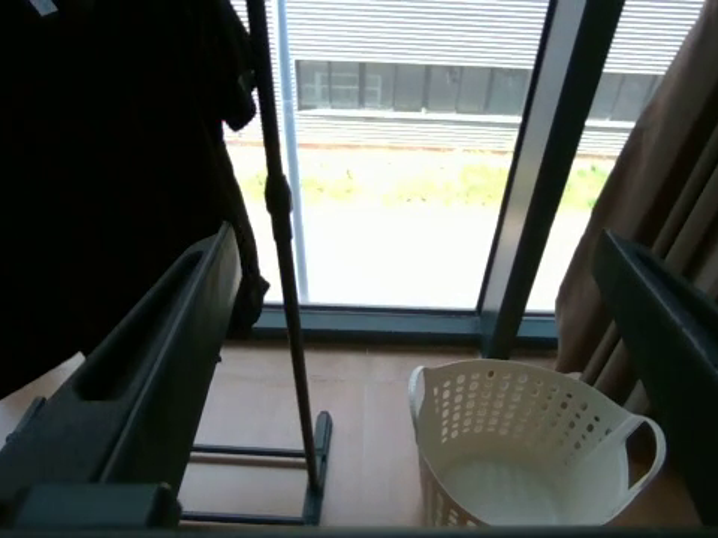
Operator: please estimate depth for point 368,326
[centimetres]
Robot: I'd say 144.8 centimetres.
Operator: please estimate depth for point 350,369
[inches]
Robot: 52.5 inches or so.
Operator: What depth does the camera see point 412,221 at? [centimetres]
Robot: Roughly 140.1 centimetres.
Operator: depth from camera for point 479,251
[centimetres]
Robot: Looks like 146.1 centimetres.
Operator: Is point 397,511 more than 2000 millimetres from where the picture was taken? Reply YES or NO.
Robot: NO.
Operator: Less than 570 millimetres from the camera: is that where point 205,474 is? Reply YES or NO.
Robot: NO.
